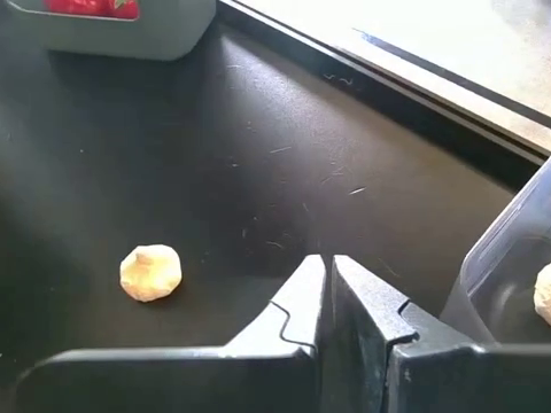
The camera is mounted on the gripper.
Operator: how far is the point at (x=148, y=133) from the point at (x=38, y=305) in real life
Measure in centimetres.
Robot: About 16.1 cm.
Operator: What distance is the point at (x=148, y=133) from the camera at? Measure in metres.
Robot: Roughly 0.334 m.
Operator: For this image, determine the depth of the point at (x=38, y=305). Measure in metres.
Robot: The depth is 0.242 m.
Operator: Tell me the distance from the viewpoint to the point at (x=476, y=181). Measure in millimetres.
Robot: Close to 275 mm.
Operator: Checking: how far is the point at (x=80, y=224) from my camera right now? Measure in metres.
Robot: Roughly 0.279 m from the viewpoint.
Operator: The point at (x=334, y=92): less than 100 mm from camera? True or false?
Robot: false
